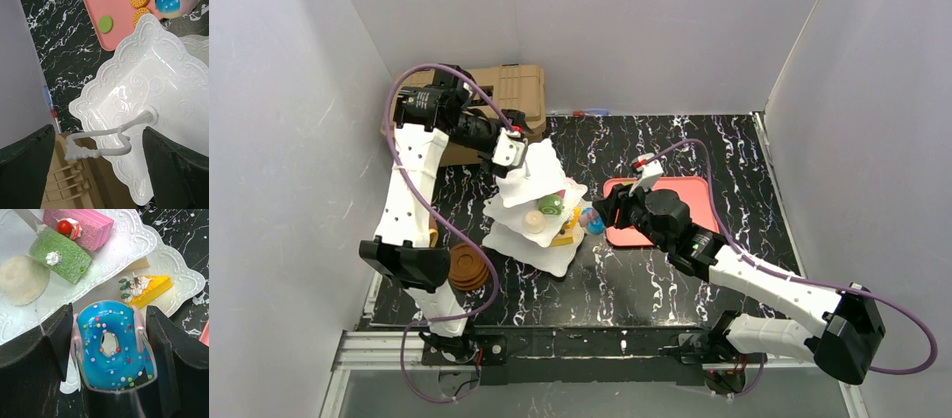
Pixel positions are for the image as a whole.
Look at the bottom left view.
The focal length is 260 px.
1. Work out how far the green roll at (x=60, y=254) is from the camera's viewpoint. Answer in a sentence.
Seen from the camera, the green roll at (x=60, y=254) lies at a depth of 244 millimetres.
2. Work out how far the pink cake slice at (x=77, y=223) is from the camera's viewpoint. Answer in a sentence.
Seen from the camera, the pink cake slice at (x=77, y=223) lies at a depth of 253 millimetres.
3. Work out how far the cream bun at (x=23, y=279) is from the camera's viewpoint. Answer in a sentence.
Seen from the camera, the cream bun at (x=23, y=279) lies at a depth of 270 millimetres.
4. Work out how far the blue sprinkled doughnut at (x=115, y=344) is from the camera's viewpoint. Answer in a sentence.
Seen from the camera, the blue sprinkled doughnut at (x=115, y=344) lies at a depth of 201 millimetres.
